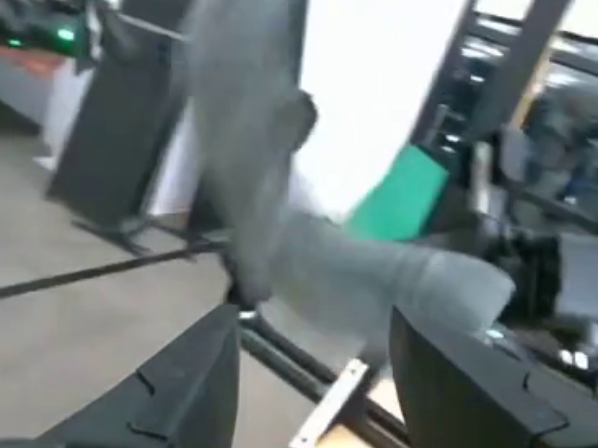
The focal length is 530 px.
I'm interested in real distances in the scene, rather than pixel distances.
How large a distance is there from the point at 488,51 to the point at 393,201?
3.904 feet

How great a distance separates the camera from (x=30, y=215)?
9.180 ft

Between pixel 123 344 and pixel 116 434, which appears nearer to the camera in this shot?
pixel 116 434

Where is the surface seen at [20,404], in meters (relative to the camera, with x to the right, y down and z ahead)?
(-0.905, 0.587, 1.649)

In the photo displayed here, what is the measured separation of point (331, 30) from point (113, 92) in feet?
4.758

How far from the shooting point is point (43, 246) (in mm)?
2558

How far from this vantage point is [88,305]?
2.263m

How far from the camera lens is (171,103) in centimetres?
274.9

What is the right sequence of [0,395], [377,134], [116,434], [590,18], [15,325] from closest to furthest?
[116,434] < [0,395] < [15,325] < [590,18] < [377,134]

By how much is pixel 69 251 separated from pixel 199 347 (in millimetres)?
2784

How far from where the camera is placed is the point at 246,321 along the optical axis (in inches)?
35.34

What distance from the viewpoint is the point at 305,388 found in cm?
81.0

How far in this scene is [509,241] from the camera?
311 millimetres

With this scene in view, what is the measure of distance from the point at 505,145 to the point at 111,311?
2225mm

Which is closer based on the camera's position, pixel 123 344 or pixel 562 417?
pixel 562 417

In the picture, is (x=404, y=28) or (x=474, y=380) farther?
(x=404, y=28)

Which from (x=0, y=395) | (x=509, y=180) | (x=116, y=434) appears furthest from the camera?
(x=0, y=395)

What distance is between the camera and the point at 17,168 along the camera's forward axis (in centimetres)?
326.1

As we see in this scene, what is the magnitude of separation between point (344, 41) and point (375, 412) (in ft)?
10.013

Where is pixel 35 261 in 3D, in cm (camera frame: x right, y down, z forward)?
(-125.2, 17.8, 243.0)

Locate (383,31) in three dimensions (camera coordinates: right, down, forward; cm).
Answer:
(54.7, -125.4, 349.7)

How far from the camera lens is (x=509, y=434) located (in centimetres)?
6.4

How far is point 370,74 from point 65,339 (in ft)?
8.482
